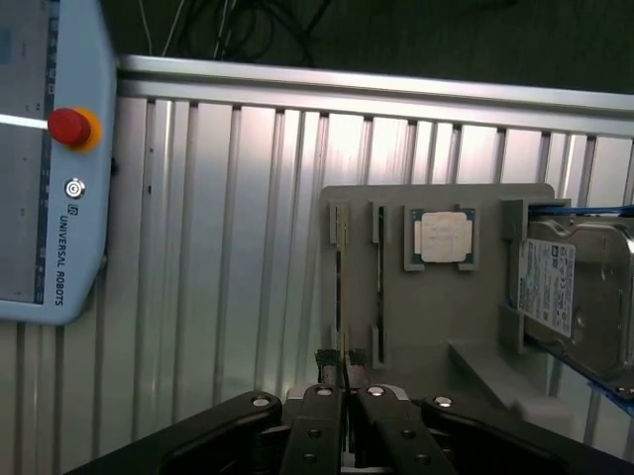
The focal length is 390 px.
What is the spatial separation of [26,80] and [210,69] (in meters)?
0.15

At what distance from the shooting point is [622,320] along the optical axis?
0.688 ft

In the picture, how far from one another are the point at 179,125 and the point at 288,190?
4.60 inches

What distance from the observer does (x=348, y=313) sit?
1.163 ft

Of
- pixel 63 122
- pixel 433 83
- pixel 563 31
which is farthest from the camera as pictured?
pixel 563 31

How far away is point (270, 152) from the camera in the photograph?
356mm

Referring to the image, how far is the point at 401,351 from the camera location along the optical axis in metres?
0.36

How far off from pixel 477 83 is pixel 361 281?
205mm

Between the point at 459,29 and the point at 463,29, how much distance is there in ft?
0.04

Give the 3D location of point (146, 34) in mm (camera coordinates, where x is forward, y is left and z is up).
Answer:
(1188, 522, 642)

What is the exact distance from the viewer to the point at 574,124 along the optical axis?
1.129 feet

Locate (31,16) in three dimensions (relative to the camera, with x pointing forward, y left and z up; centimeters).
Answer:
(32.4, 23.9, 19.0)

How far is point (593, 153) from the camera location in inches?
13.58

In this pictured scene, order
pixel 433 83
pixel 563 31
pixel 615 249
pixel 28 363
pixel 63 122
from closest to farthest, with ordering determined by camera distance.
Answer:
pixel 615 249 → pixel 63 122 → pixel 433 83 → pixel 28 363 → pixel 563 31

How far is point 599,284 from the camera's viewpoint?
227 millimetres

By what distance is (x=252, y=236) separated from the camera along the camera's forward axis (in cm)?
36.2

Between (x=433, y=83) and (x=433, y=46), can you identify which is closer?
(x=433, y=83)

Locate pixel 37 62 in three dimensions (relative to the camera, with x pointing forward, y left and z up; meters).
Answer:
(0.326, 0.236, 0.152)

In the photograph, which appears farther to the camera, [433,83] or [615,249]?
[433,83]

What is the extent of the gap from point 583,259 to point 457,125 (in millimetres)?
165

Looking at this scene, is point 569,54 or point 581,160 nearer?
point 581,160

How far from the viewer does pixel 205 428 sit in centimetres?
8.7

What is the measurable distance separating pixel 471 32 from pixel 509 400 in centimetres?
121.9
